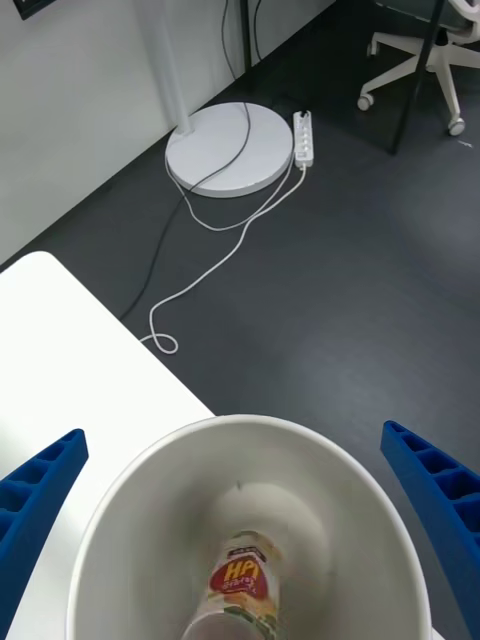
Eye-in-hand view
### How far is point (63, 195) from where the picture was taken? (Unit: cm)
168.8 centimetres.

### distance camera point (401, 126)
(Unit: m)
1.604 metres.

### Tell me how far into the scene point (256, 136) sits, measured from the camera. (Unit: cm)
178.0 centimetres.

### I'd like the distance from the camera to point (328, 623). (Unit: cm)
31.9 centimetres.

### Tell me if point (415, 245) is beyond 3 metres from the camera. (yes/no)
No.

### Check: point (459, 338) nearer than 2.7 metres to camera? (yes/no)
Yes.

